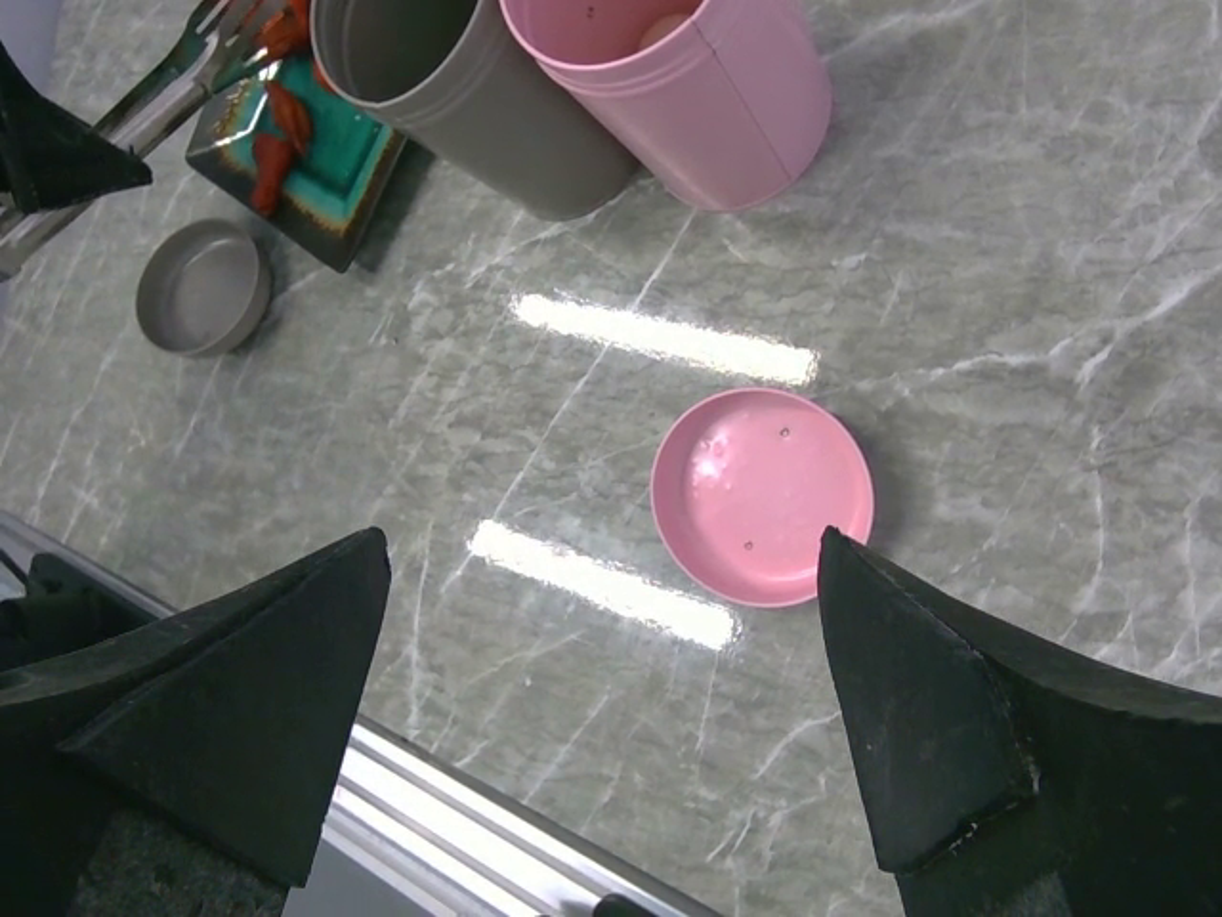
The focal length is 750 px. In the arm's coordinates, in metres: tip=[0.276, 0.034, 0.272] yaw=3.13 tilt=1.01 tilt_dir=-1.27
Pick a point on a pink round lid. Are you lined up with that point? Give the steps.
Pink round lid: pixel (757, 469)
Spot straight below the gripper: (844, 522)
Error right in the image ≈ -0.041 m
Error up in the image ≈ 0.028 m
Image right, in the arm's axes = (cos(yaw), sin(yaw)) = (cos(3.13), sin(3.13)) = (-1.000, 0.012)
Image up, in the arm's axes = (-sin(yaw), cos(yaw)) = (-0.012, -1.000)
Move = error right · image right + error up · image up = -0.041 · (-1.000, 0.012) + 0.028 · (-0.012, -1.000) = (0.041, -0.028) m
Goal = tip + move = (0.276, 0.034) + (0.041, -0.028) = (0.317, 0.006) m
Length of the move = √(0.041² + (-0.028)²) = 0.050 m
Lined up (within 0.02 m)? 0.050 ≥ 0.02, so no
